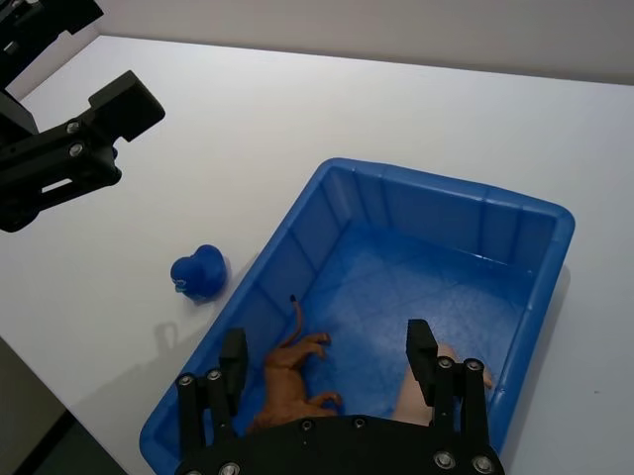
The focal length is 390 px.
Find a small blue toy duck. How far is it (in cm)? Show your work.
Position in the image: (199, 274)
Opposite edges: (177, 290), (224, 262)
Apparent size = √((224 − 177)² + (290 − 262)²) = 55 px
Real size ≈ 4.7 cm
Distance from the camera = focal length × real size / apparent size = 390 × 4.7 / 55 = 33.3 cm
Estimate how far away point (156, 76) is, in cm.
63.7
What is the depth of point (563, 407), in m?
0.239
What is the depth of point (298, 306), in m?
0.314
